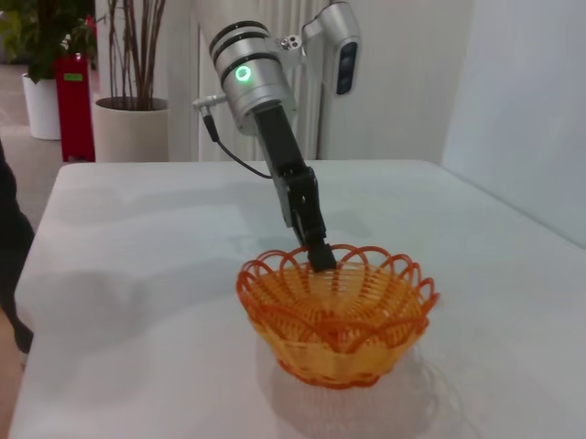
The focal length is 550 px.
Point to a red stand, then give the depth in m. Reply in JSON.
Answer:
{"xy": [73, 101], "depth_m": 2.931}

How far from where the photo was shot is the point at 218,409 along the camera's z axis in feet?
1.19

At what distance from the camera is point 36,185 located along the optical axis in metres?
2.59

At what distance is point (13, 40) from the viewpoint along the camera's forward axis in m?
2.98

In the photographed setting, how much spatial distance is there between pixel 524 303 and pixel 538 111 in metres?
0.31

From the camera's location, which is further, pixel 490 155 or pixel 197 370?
pixel 490 155

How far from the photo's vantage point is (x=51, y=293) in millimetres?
482

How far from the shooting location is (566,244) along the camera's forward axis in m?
0.66

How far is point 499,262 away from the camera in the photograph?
600 mm

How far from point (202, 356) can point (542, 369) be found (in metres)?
0.26

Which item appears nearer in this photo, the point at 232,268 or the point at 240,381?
the point at 240,381

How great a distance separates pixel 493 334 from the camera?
0.47 m

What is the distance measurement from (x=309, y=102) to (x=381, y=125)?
17.25 inches

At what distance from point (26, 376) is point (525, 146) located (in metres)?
0.64

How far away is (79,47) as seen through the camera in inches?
113.86

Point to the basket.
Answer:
(339, 315)

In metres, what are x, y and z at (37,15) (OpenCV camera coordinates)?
(-1.345, -1.059, 2.876)

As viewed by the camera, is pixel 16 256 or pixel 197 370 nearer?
pixel 197 370

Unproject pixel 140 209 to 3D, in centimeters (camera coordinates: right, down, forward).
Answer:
(-19.2, -1.3, 67.5)
